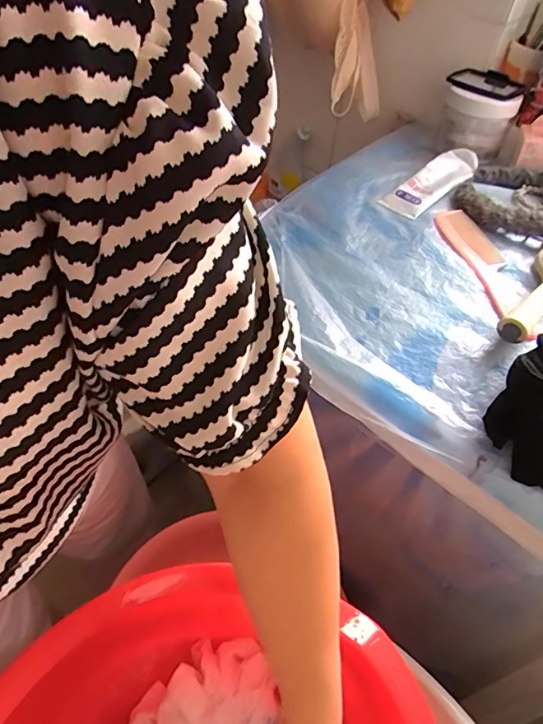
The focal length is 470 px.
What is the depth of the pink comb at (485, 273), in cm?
54.0
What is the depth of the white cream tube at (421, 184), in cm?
64.0
